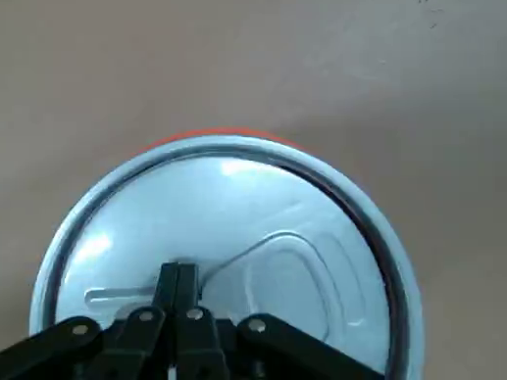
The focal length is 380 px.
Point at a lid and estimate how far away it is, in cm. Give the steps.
Position in the image: (244, 208)
Endpoints: (61, 226), (395, 263)
Span in the image = √((395 - 61)² + (263 - 226)²) = 336 px
Physical span ≈ 14.3 cm
Depth = focal length × physical span / span in the image = 380 × 14.3 / 336 = 16.2 cm
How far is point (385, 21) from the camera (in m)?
0.37
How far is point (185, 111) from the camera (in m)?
0.37
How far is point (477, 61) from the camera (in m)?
0.36
